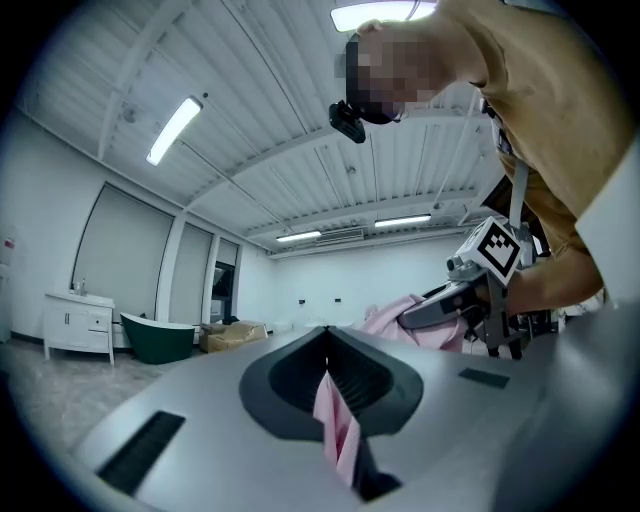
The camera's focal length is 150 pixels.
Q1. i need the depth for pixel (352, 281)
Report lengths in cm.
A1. Approximately 412.2 cm.

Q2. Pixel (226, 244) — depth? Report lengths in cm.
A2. Depth: 357.9 cm.

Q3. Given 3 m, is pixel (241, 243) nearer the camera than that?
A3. nope

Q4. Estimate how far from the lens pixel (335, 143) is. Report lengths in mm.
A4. Pixel (335, 143) sits about 1662 mm away.

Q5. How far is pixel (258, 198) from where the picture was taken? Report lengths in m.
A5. That's 2.618 m.

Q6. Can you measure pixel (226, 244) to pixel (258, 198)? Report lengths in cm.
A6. About 182.1 cm, straight-line.

